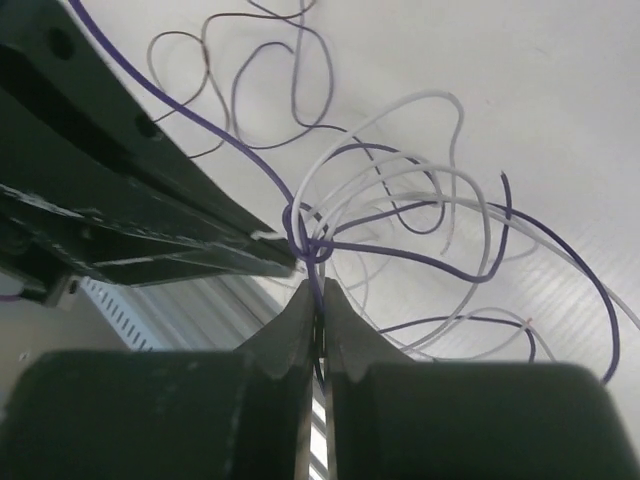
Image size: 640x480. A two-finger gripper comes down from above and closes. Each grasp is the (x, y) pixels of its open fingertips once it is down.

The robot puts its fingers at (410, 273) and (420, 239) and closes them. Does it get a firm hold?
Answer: Yes

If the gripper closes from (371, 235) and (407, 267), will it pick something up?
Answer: No

